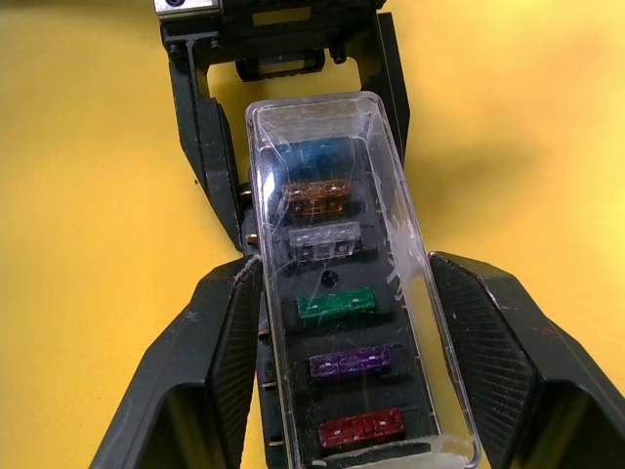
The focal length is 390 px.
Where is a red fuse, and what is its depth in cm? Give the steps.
Location: (356, 429)
Endpoints: (320, 436), (403, 419)
Apparent size = √((403 − 320)² + (436 − 419)²) = 85 px
Physical size ≈ 1.9 cm
Depth = focal length × physical size ÷ apparent size = 390 × 1.9 ÷ 85 = 8.7 cm
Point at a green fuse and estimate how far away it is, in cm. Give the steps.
Location: (354, 302)
Endpoints: (298, 312), (374, 298)
Apparent size = √((374 − 298)² + (312 − 298)²) = 77 px
Physical size ≈ 1.9 cm
Depth = focal length × physical size ÷ apparent size = 390 × 1.9 ÷ 77 = 9.6 cm
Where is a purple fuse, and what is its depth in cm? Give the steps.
Location: (350, 363)
Endpoints: (311, 370), (390, 357)
Apparent size = √((390 − 311)² + (370 − 357)²) = 80 px
Physical size ≈ 1.9 cm
Depth = focal length × physical size ÷ apparent size = 390 × 1.9 ÷ 80 = 9.3 cm
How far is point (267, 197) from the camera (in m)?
0.109
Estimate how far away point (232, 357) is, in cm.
6.6
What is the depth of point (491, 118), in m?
0.162
